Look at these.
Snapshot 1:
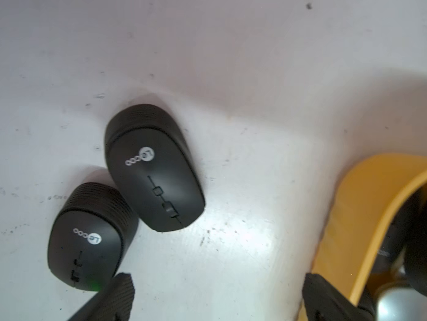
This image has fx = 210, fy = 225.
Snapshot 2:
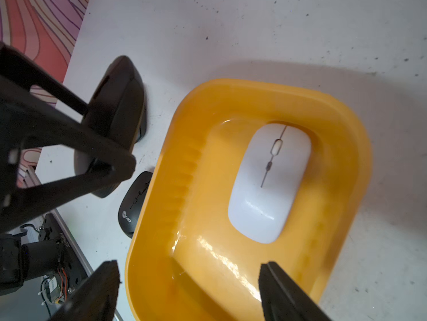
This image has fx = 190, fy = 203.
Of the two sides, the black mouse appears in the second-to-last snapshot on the left.
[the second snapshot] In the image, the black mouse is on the left.
